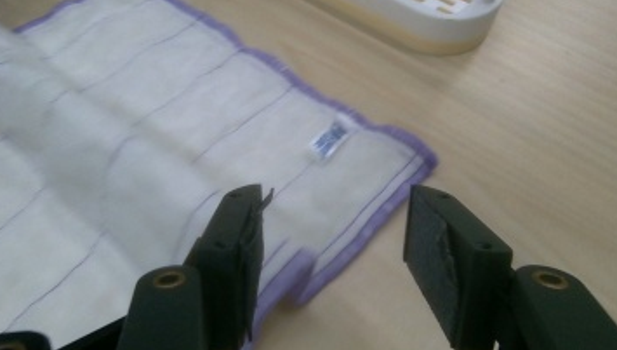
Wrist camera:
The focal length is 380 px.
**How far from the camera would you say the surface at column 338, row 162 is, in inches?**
7.6 in

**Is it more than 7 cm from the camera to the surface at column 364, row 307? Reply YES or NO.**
YES

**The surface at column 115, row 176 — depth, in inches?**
7.5 in

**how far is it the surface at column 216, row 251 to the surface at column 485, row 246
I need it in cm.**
5.1 cm

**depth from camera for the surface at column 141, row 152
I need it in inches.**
7.7 in

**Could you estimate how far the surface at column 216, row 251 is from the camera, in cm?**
7.1 cm

